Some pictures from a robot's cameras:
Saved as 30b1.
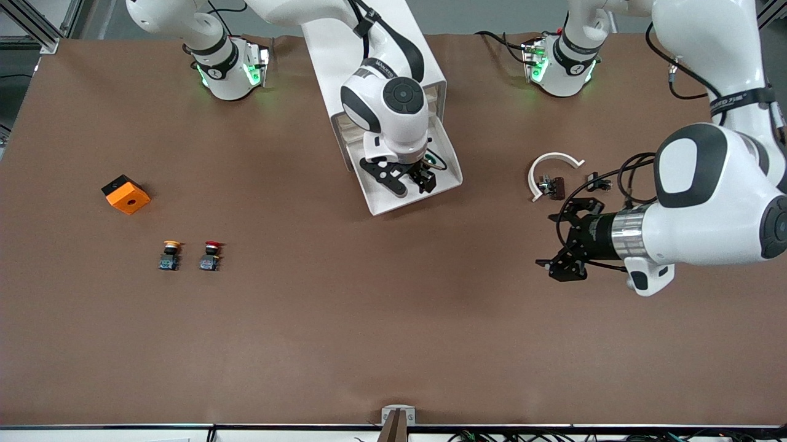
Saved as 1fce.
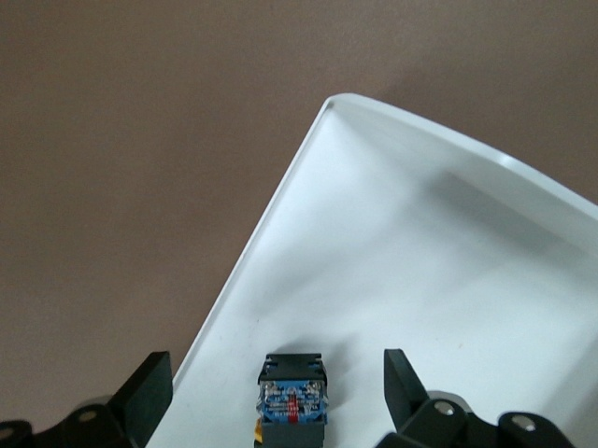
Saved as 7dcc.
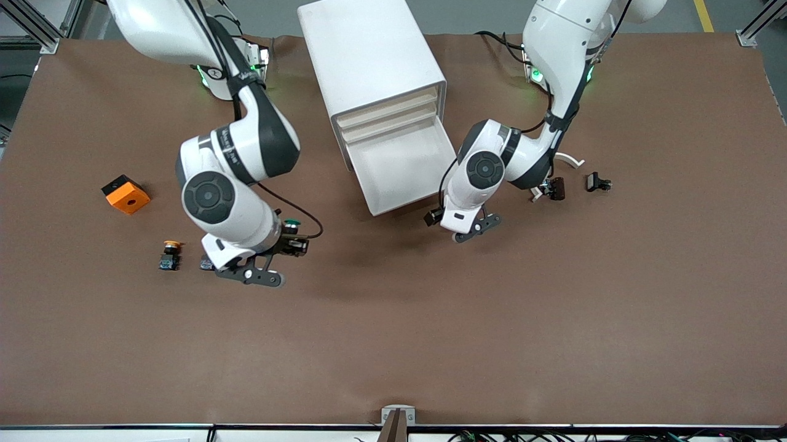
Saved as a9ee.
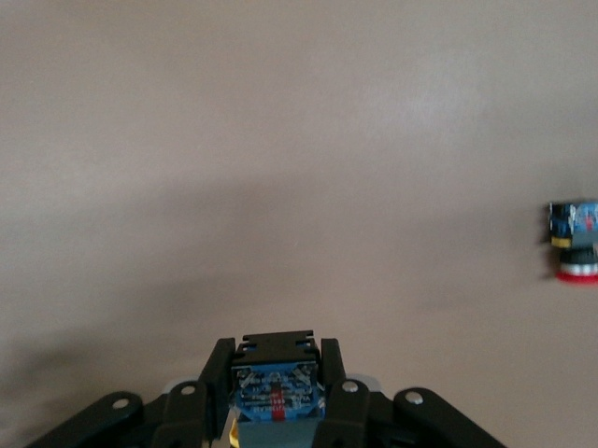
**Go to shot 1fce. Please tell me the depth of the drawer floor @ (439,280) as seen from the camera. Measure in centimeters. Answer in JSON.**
{"result_cm": 20}

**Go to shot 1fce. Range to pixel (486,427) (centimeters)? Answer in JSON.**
{"result_cm": 10}

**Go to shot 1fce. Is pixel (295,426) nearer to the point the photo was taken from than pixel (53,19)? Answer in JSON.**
{"result": true}

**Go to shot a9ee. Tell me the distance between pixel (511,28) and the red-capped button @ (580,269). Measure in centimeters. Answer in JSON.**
{"result_cm": 23}

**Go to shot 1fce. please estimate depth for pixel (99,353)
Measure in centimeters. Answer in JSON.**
{"result_cm": 30}

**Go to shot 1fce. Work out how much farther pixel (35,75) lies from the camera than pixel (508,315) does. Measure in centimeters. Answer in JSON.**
{"result_cm": 6}

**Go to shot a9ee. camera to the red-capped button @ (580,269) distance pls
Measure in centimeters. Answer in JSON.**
{"result_cm": 33}

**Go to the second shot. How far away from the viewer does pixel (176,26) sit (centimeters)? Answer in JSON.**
{"result_cm": 26}

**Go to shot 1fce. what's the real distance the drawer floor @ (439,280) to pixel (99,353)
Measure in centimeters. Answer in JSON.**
{"result_cm": 27}

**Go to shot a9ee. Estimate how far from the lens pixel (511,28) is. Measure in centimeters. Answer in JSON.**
{"result_cm": 32}

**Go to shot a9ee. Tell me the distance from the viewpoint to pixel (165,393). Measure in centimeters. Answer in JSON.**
{"result_cm": 12}

